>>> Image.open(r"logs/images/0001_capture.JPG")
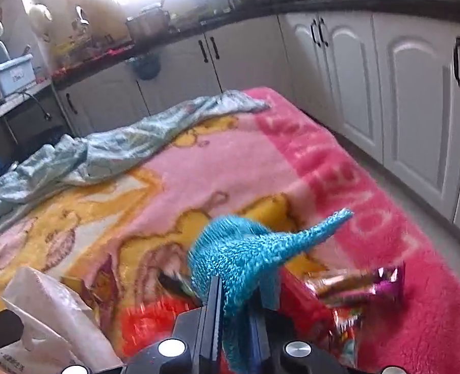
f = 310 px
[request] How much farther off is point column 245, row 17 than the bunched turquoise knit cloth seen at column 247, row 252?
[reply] 1.409 meters
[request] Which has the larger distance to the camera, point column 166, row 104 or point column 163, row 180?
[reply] point column 166, row 104
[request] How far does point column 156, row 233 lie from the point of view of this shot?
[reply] 0.350 meters
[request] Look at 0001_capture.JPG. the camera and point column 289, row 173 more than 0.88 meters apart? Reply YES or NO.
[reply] NO
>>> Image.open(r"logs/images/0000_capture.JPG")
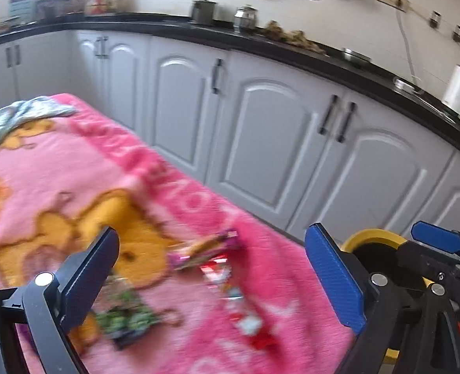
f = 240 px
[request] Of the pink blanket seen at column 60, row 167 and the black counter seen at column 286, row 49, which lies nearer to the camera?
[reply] the pink blanket
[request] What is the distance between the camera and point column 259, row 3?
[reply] 1.020 meters
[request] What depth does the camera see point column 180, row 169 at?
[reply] 1.111 meters
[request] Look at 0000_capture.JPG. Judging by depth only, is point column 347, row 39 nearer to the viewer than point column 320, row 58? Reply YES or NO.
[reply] NO
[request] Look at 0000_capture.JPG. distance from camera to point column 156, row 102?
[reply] 0.993 meters
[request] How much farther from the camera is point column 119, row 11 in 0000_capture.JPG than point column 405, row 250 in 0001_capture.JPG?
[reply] 1.162 meters
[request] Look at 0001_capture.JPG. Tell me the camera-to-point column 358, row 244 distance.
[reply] 0.258 meters
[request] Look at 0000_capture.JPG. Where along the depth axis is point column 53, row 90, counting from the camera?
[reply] 1.208 meters
